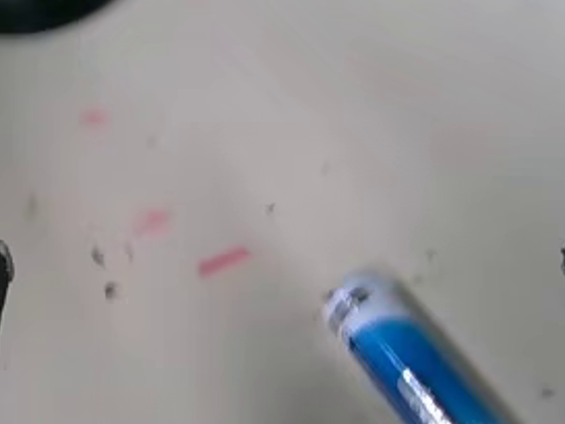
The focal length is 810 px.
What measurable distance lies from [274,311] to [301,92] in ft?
0.197

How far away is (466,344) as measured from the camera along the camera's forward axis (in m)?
0.158

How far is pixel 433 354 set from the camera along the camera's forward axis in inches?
5.84

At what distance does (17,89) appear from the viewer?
0.654 ft

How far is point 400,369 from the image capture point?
147 millimetres

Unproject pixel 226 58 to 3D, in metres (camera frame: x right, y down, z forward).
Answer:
(-0.014, -0.039, 0.203)

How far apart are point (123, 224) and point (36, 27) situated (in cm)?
7.0

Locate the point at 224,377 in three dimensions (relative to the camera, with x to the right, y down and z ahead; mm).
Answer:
(-11, 31, 153)

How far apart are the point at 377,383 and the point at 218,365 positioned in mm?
30

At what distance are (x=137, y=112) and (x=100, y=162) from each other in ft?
0.056

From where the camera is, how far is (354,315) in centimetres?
15.7

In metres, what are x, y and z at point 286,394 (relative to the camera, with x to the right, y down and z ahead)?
(0.000, 0.034, 0.151)

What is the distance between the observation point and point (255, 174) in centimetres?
18.2

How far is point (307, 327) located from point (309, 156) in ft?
0.142

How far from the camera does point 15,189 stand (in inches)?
7.11

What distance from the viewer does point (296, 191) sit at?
0.179 meters

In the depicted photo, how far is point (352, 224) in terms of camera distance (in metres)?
0.174
